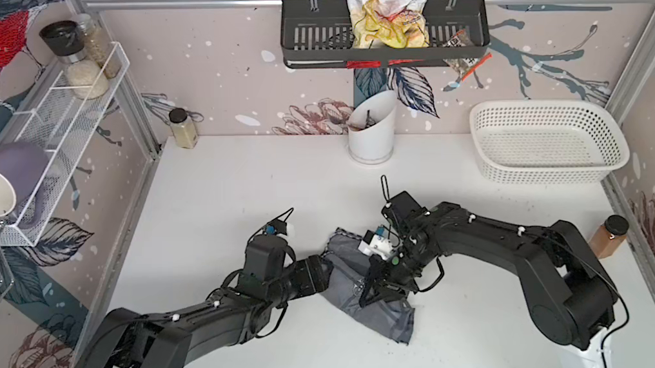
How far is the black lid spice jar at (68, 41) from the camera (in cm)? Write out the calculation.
Endpoints: (54, 22), (83, 60)
Real size ~ 7.9 cm
Size in pixels = sqrt((83 - 54)**2 + (60 - 22)**2) = 48 px
Focal length ~ 470 px
Distance from the camera = focal length * real size / size in pixels = 470 * 7.9 / 48 = 77.4 cm
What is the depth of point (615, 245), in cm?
97.7
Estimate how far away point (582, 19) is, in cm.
104.2
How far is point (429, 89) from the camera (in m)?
1.189
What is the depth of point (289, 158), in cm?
124.5
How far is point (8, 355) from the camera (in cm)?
78.1
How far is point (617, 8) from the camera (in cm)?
101.8
